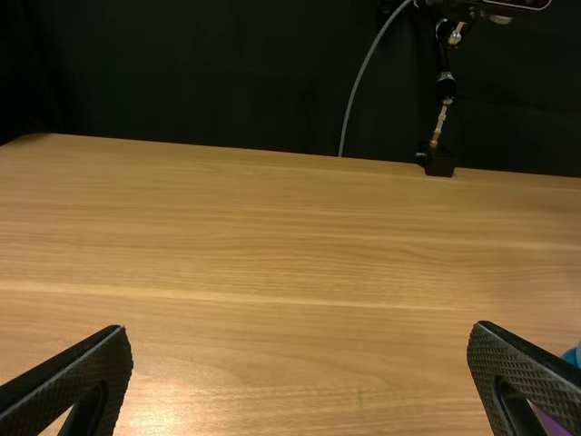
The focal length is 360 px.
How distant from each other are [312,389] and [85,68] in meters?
0.664

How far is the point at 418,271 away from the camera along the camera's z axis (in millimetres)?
365

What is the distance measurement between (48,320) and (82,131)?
21.05 inches

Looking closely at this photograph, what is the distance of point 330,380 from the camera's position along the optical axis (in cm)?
24.9

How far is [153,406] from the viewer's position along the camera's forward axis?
22.0 centimetres

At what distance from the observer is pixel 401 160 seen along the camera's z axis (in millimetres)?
735

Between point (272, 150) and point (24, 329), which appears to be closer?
point (24, 329)

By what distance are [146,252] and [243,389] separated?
0.176 meters

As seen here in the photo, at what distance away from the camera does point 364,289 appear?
0.333m

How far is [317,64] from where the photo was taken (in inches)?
25.13

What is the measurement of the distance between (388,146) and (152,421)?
63.5cm

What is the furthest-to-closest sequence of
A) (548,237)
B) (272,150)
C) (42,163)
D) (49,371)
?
(272,150), (42,163), (548,237), (49,371)

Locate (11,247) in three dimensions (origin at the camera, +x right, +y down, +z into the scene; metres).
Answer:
(-0.268, 0.030, 0.333)

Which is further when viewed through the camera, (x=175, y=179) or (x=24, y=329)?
(x=175, y=179)

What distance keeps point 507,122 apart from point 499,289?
1.643 ft

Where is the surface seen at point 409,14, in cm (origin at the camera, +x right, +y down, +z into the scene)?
(19.7, -34.2, 59.8)

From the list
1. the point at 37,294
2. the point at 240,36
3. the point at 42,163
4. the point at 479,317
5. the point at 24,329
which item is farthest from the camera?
the point at 240,36

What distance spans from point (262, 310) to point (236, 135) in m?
0.480

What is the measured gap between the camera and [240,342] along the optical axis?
26.8 cm

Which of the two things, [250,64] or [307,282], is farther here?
[250,64]

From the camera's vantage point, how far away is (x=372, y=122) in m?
0.693

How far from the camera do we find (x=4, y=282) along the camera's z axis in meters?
0.296

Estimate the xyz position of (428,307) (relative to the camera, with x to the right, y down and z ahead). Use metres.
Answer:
(0.123, 0.083, 0.321)
